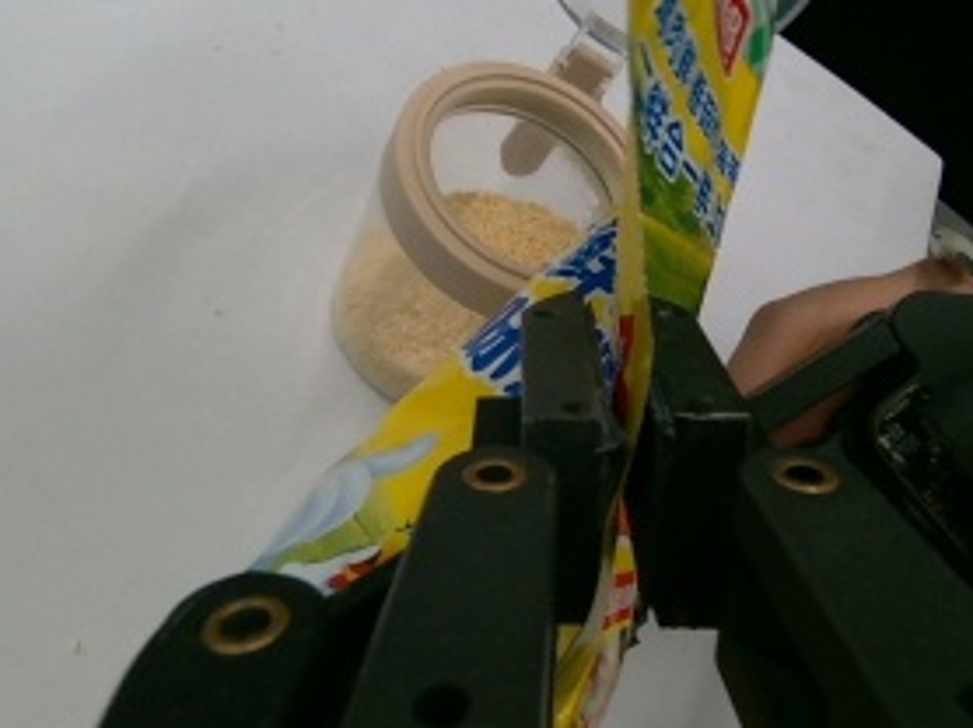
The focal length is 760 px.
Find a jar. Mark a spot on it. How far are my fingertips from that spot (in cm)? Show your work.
Where the fingertips would meet: at (593, 360), depth: about 11.2 cm
Jar: at (502, 162), depth: about 24.3 cm
Forward = object depth - fingertip depth = 24.3 - 11.2 = 13.1 cm
Right of the fingertips: about -1.7 cm
Down from the fingertips: about -6.1 cm
Total distance = sqrt(forward^2 + right^2 + down^2) = sqrt(13.1^2 + (-1.7)^2 + (-6.1)^2) = 14.6 cm
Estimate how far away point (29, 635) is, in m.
0.198
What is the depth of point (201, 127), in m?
0.280
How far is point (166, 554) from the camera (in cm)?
21.8
